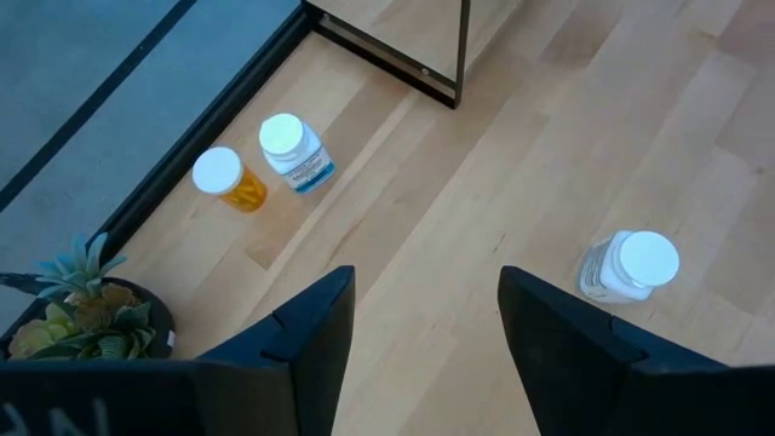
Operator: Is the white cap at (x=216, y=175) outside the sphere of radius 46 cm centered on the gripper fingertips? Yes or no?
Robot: No.
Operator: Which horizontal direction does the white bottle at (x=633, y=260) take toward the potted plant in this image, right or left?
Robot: Left.
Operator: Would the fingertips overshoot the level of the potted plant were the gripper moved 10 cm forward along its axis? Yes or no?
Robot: No.
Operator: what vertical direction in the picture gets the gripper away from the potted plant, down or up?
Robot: Up.
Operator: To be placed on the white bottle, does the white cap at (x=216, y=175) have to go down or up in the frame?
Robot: Down.
